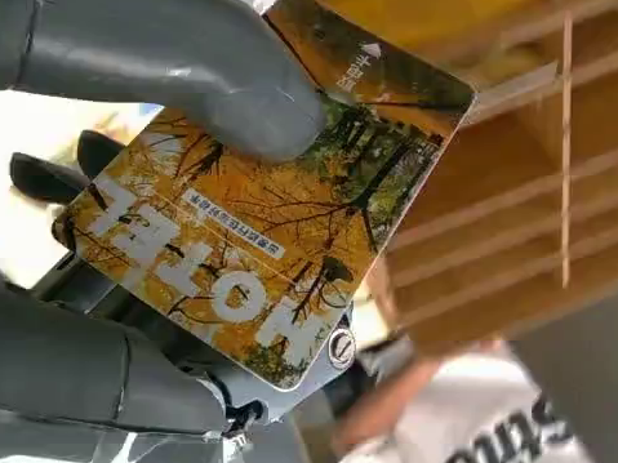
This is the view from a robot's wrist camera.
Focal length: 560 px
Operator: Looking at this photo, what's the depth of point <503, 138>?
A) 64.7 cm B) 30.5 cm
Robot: B) 30.5 cm
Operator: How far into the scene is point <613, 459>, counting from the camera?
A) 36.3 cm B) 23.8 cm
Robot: A) 36.3 cm
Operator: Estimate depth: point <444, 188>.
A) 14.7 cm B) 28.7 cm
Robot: B) 28.7 cm
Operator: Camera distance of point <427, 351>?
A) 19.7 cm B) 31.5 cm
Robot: B) 31.5 cm
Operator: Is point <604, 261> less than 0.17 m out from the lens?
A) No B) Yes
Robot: A) No
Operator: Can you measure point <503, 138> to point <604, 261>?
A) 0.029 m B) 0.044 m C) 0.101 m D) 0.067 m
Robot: C) 0.101 m
